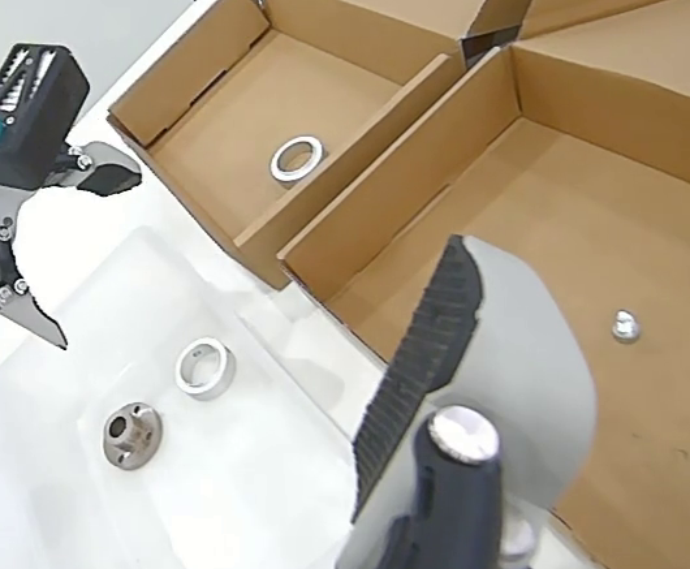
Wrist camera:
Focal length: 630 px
<question>Say the depth of the surface at (331, 31). Roughly is fine. Don't use digits.</question>
<answer>Sixty-two centimetres.</answer>
<question>Given the surface at (337, 439) and the surface at (123, 103), return the one farther from the camera.</question>
<answer>The surface at (123, 103).</answer>
<question>How much distance separates the camera from the surface at (603, 284)? Roughly is fine. Don't use digits.</question>
<answer>Forty-three centimetres.</answer>
